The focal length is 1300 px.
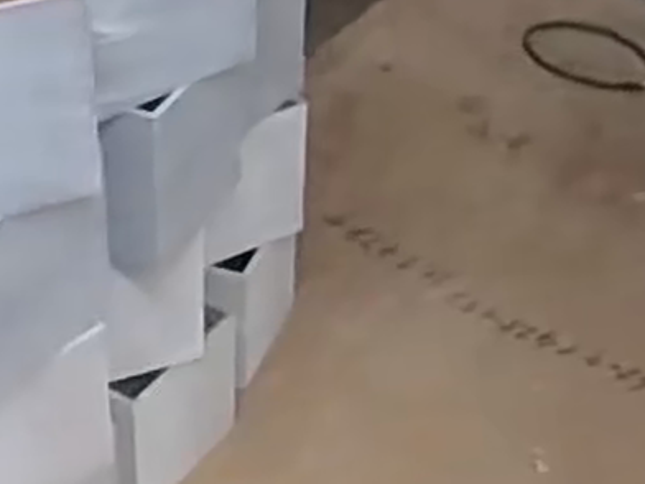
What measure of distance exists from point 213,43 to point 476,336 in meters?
0.422

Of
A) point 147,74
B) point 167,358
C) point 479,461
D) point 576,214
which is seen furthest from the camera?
point 576,214

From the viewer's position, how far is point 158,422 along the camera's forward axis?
0.850 metres

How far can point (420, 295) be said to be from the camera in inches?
42.06

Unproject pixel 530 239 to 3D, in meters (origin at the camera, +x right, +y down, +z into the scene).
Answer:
(0.178, -0.003, 1.138)

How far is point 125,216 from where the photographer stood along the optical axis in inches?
28.08

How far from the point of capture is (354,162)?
1.260 m

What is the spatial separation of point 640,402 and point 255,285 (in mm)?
304

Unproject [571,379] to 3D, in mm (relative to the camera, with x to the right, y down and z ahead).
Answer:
(188, 104, 1011)

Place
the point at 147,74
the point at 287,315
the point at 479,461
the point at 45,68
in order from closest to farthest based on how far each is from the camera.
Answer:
1. the point at 45,68
2. the point at 147,74
3. the point at 479,461
4. the point at 287,315

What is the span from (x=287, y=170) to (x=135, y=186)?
9.02 inches

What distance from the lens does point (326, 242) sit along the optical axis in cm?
111.5

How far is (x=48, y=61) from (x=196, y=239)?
0.790 ft

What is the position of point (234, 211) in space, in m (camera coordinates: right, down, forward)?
(-0.062, -0.022, 0.916)

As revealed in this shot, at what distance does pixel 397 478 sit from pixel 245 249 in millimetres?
191

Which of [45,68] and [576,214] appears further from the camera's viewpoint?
[576,214]

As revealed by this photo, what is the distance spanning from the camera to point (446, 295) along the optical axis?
107.6 centimetres

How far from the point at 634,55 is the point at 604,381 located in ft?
1.577

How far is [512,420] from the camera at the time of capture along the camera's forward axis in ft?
3.173

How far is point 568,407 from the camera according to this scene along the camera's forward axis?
981mm

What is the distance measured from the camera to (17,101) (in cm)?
57.1

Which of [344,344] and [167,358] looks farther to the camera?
[344,344]
